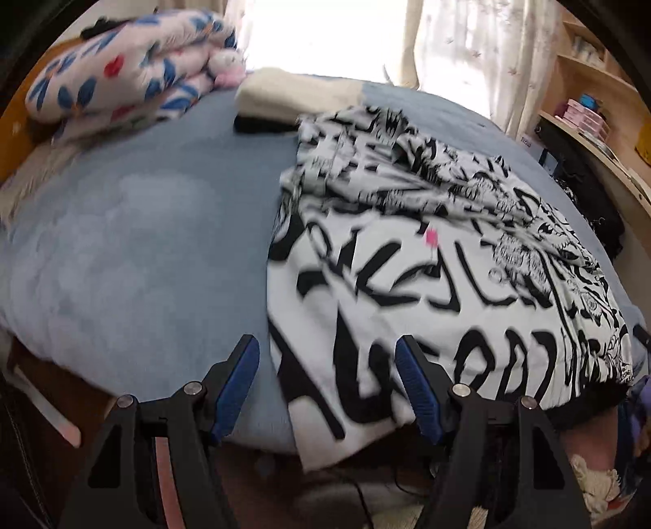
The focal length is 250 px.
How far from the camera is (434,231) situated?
0.261m

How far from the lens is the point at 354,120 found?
1.288ft

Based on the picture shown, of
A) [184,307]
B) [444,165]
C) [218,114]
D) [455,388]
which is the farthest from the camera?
[218,114]

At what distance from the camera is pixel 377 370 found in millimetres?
139

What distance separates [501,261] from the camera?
23.8 centimetres

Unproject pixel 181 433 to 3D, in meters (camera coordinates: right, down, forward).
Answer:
(-0.040, 0.044, 0.052)

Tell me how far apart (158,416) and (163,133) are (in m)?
0.615

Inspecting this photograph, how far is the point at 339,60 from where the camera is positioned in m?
0.935

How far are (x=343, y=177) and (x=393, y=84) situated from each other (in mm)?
1206

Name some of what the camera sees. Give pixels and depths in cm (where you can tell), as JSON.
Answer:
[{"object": "cream folded cloth", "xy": [293, 94], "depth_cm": 39.9}, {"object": "small pink tag", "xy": [430, 237], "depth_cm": 25.0}, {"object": "folded floral quilt", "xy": [122, 69]}, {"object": "blue bed", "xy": [143, 244], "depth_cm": 20.8}]

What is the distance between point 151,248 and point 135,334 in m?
0.094

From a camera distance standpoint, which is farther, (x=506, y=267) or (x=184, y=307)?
(x=506, y=267)

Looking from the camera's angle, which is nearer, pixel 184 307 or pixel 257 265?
pixel 184 307

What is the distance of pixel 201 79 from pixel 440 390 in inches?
38.88

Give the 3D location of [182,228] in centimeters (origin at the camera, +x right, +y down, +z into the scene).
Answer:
(-14.6, -4.9, 22.7)

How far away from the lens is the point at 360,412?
126 millimetres

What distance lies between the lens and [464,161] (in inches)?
14.31

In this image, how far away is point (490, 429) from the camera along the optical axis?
5.3cm
